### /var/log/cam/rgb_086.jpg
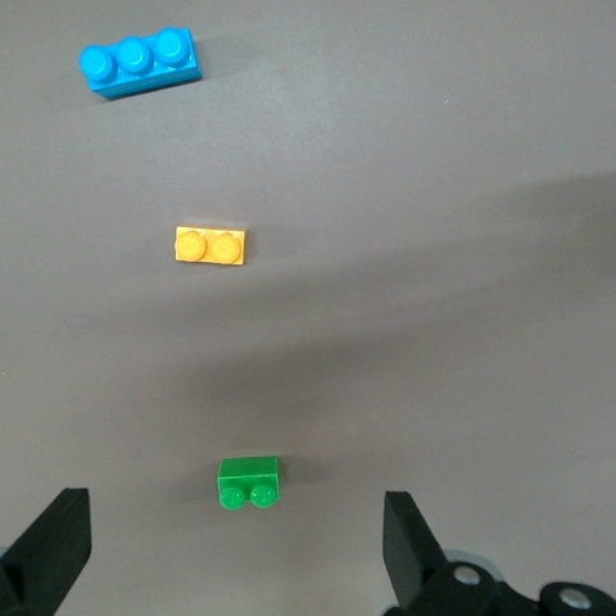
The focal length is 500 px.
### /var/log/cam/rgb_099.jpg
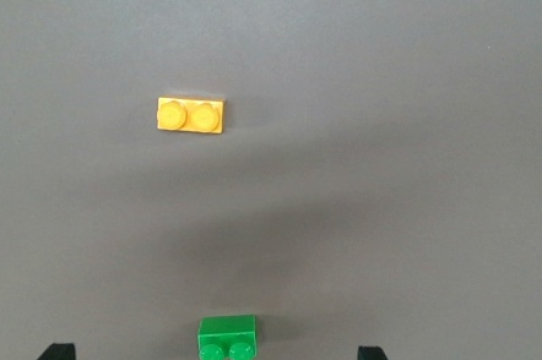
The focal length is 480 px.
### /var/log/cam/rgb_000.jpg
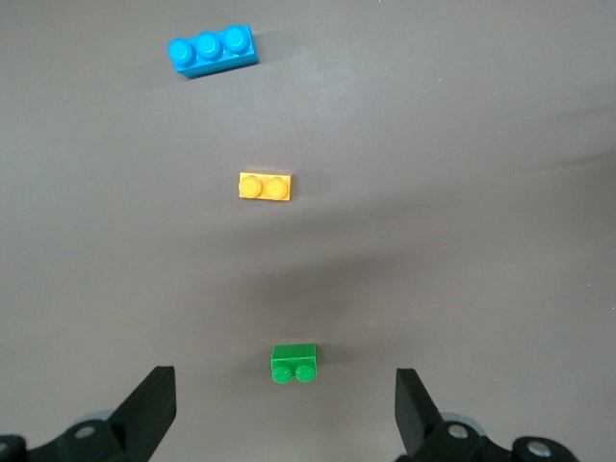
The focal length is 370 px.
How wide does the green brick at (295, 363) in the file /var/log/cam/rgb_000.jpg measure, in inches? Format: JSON {"estimate_in": 2.5}
